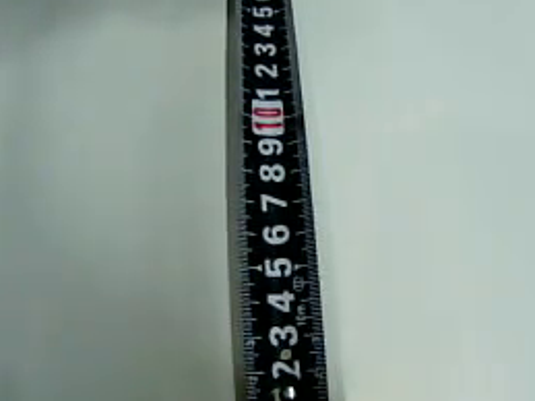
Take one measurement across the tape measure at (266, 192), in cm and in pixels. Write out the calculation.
Physical span ≈ 2.3 cm
Endpoints: (233, 195), (309, 189)
Apparent span = sqrt((309 - 233)^2 + (195 - 189)^2) = 76 px
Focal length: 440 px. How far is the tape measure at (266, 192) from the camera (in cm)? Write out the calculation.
Depth = focal length * physical span / apparent span = 440 * 2.3 / 76 = 13.3 cm
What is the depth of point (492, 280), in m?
0.14
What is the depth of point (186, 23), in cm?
17.1
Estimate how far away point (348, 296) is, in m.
0.14
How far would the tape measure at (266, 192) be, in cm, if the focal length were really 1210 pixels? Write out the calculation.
Depth = focal length * physical span / apparent span = 1210 * 2.3 / 76 = 36.6 cm
